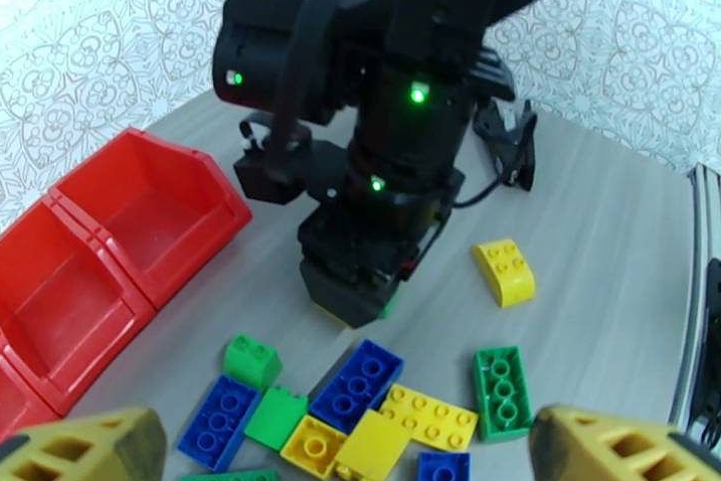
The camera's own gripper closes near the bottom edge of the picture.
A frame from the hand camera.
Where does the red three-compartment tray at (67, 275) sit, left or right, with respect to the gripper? left
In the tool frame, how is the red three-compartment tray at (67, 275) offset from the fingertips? 27.9cm to the left; 11.7cm down; 24.8cm forward
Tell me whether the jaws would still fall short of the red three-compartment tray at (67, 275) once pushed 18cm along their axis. yes
